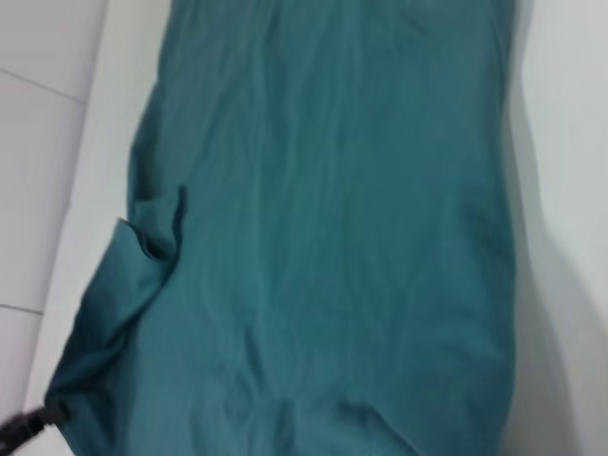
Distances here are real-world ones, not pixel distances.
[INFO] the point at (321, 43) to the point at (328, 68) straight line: 26 millimetres
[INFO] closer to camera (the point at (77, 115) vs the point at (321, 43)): the point at (321, 43)
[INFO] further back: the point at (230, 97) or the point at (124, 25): the point at (124, 25)
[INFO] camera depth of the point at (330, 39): 439 millimetres
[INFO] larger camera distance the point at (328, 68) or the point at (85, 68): the point at (85, 68)
